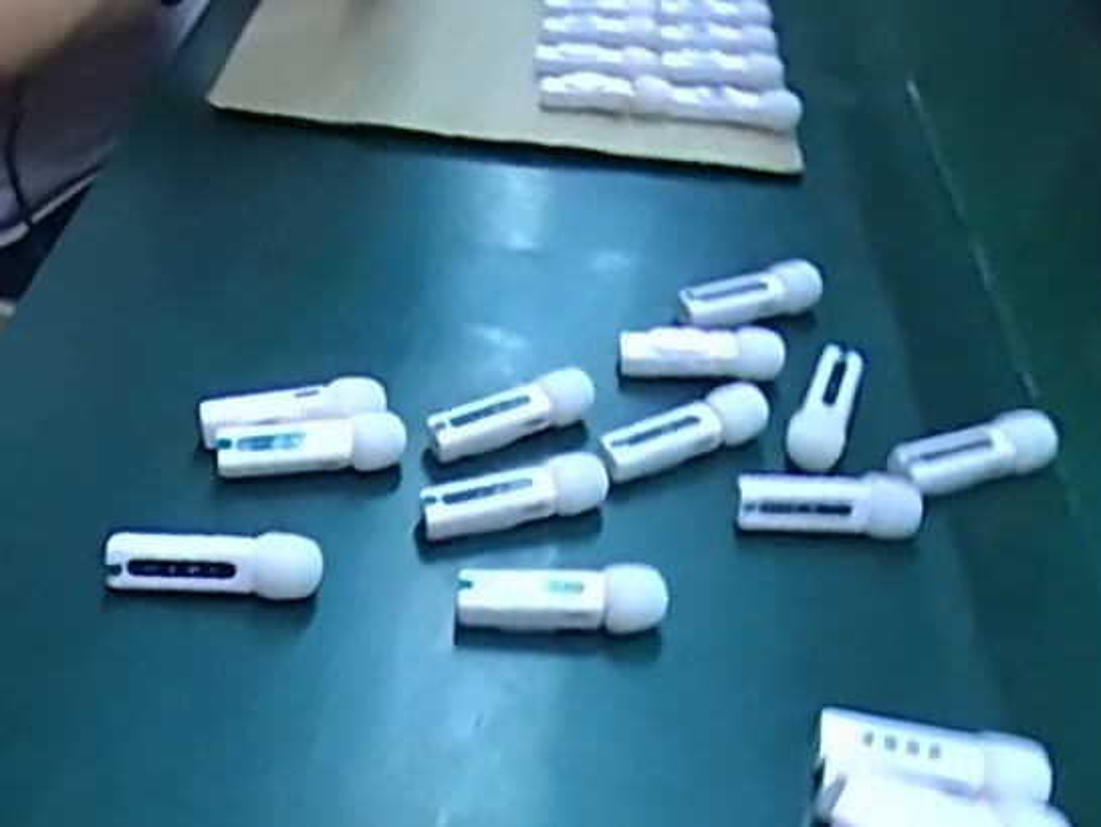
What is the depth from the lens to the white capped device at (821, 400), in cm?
45.9
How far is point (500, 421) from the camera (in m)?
0.432
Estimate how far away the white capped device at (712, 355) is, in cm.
47.4
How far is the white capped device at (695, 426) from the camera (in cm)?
44.4
